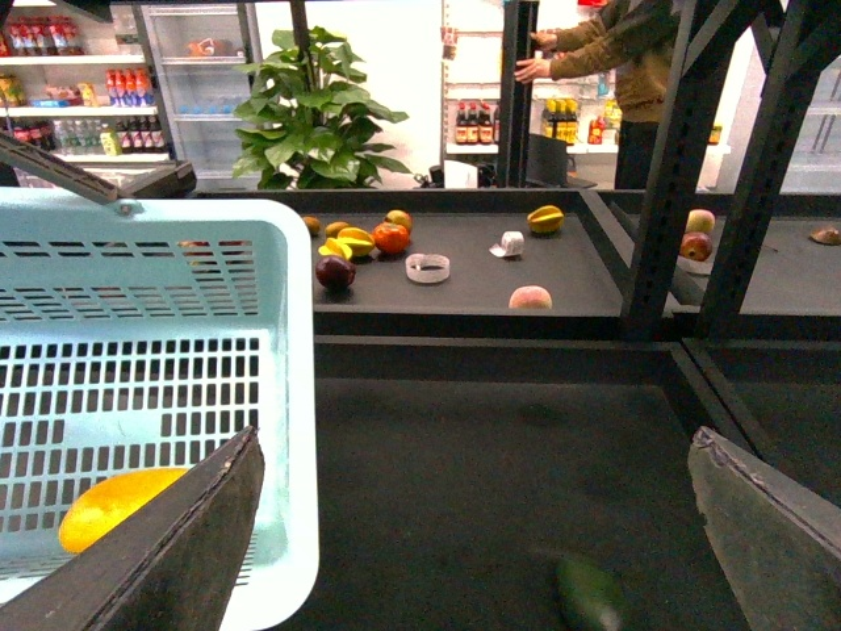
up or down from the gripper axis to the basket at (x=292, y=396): Down.
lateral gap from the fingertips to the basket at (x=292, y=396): Left 9 centimetres.
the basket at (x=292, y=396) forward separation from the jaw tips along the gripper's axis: 20 centimetres.
